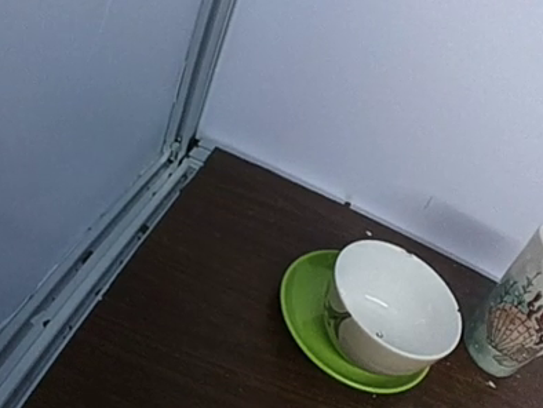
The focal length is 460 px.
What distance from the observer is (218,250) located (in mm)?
414

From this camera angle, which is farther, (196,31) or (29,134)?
(196,31)

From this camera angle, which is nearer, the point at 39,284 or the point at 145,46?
the point at 39,284

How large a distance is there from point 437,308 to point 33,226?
0.323 m

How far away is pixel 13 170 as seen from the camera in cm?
24.2

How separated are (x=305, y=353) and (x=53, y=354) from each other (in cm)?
18.3

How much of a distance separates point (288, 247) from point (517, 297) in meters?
0.223

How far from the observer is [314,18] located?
0.476 meters

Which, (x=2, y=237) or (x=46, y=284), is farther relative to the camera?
(x=46, y=284)

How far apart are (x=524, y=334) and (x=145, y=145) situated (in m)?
0.418

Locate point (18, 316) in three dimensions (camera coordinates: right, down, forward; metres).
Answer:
(-0.183, 0.081, 0.295)

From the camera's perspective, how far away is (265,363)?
33.8cm

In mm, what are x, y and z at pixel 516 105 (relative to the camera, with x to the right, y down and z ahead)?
(275, -112, 466)

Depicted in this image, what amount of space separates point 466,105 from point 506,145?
0.224 feet

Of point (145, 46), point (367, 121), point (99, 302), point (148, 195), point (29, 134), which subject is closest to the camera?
point (29, 134)

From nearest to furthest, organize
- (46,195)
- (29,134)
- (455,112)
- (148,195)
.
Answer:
(29,134) → (46,195) → (148,195) → (455,112)

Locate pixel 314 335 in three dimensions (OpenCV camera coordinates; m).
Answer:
(0.035, 0.103, 0.356)

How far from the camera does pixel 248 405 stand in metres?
0.304

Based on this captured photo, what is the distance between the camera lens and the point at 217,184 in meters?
0.490

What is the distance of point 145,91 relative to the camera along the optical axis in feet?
1.348

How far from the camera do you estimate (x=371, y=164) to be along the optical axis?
546 mm

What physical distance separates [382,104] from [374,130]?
0.110 ft

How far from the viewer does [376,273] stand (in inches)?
15.13
